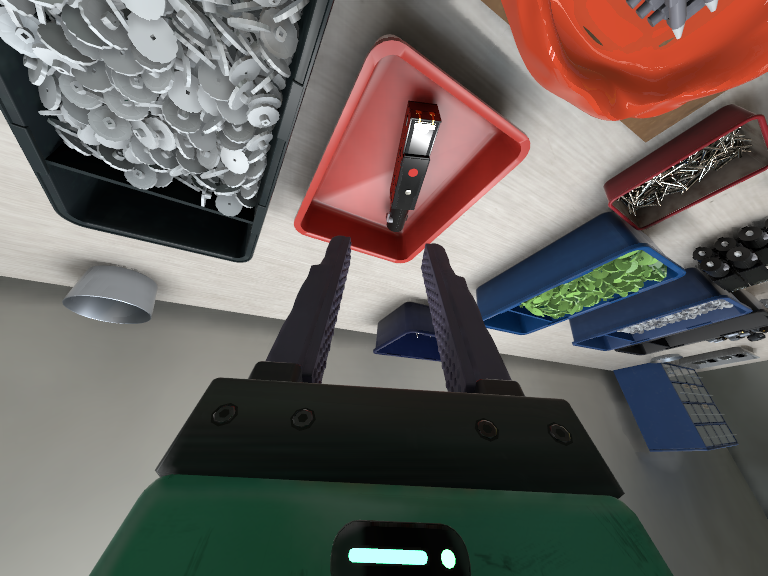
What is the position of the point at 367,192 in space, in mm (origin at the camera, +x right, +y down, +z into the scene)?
(-17, -98, 286)

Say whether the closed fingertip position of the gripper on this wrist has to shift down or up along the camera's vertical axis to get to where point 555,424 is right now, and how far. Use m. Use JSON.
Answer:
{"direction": "down", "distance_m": 0.050}

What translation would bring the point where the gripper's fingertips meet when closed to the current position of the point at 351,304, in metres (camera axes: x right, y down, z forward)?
(-0.061, 0.051, 0.345)

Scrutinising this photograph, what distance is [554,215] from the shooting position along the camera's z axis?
336 millimetres

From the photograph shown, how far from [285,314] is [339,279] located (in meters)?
0.447

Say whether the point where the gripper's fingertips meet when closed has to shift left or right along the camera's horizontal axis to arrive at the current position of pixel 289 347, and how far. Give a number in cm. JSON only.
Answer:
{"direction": "left", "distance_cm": 3.0}

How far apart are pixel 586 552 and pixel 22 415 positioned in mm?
601

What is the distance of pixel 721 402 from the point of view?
1646 mm

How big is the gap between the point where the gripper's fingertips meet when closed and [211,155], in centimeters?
13.4

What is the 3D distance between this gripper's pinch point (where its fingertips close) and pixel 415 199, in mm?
118

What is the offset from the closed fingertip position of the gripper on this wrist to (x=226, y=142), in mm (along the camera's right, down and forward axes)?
(-103, -73, 13)

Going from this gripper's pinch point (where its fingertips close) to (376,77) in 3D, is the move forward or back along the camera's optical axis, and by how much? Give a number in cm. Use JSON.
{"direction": "forward", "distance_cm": 3.1}

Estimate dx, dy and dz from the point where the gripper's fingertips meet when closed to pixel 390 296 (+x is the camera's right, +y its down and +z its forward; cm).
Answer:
(1.0, 3.6, 32.6)

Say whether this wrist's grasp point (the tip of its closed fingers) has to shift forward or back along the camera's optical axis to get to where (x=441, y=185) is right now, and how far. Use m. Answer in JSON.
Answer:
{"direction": "forward", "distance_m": 0.116}

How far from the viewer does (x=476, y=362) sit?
85mm

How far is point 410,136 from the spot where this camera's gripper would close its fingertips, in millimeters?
106

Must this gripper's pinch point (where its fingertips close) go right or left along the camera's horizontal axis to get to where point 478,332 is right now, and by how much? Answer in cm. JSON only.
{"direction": "right", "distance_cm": 3.1}

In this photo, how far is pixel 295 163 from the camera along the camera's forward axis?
0.256 m

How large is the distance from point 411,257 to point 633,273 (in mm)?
270

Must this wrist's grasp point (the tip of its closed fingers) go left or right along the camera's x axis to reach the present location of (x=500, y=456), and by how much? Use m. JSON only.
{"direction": "right", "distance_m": 0.020}
